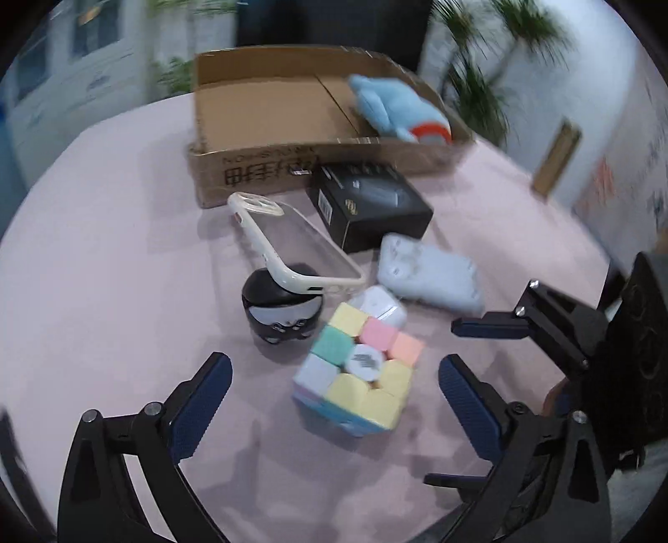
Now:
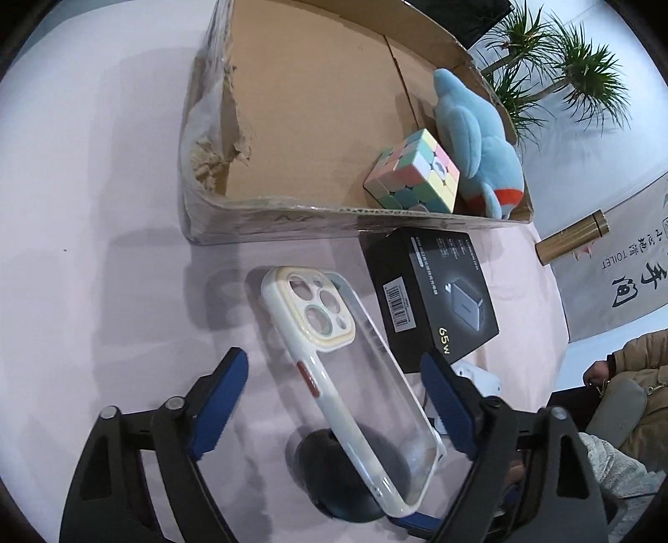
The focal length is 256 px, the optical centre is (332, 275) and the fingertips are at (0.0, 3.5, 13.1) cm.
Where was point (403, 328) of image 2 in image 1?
[330, 217]
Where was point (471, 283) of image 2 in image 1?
[387, 183]
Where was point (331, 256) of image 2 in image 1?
[284, 200]
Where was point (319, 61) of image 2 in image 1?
[265, 108]
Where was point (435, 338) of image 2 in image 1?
[343, 209]
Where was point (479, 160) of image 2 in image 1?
[386, 116]
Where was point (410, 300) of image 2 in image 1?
[327, 199]
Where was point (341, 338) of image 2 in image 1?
[266, 209]
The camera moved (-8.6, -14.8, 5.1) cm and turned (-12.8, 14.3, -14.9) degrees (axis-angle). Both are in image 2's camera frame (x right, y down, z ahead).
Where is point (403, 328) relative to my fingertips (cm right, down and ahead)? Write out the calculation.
Match in image 1: (330, 217)
Lens distortion: small
Without the rotation = (330, 217) rotated by (12.8, -14.3, 14.9) degrees = (287, 143)
Parallax in y = 143 - 328 = -185 px
Pixels from centre = 143 - 275 = -132 px
Depth = (focal length * move down - pixels from centre * move ahead) / parallax = (256 * (-14.8) - (-132) * 5.1) / (-185) = (-3788.8 - (-673.2)) / (-185) = -3115.6 / (-185) = 16.8 cm
Right of the camera: about 4.9 cm
Down from the camera: about 3.6 cm
Offset = (right, down, depth) - fingertips = (4.9, 3.6, 16.8) - (0.0, 3.5, 13.1) = (4.9, 0.1, 3.7) cm
Between the fingers? no
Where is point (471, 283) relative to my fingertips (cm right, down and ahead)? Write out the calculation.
Match in image 1: (387, 183)
Lens distortion: large, but it has little effect on this depth
Without the rotation = (387, 183) rotated by (12.8, -14.3, 14.9) degrees = (356, 128)
Parallax in y = 128 - 283 = -155 px
Pixels from centre = 128 - 275 = -147 px
Depth = (focal length * move down - pixels from centre * move ahead) / parallax = (256 * (-14.8) - (-147) * 5.1) / (-155) = (-3788.8 - (-749.7)) / (-155) = -3039.1 / (-155) = 19.6 cm
Right of the camera: about 11.9 cm
Down from the camera: about 0.7 cm
Offset = (right, down, depth) - fingertips = (11.9, 0.7, 19.6) - (0.0, 3.5, 13.1) = (11.9, -2.8, 6.5) cm
Between the fingers? no
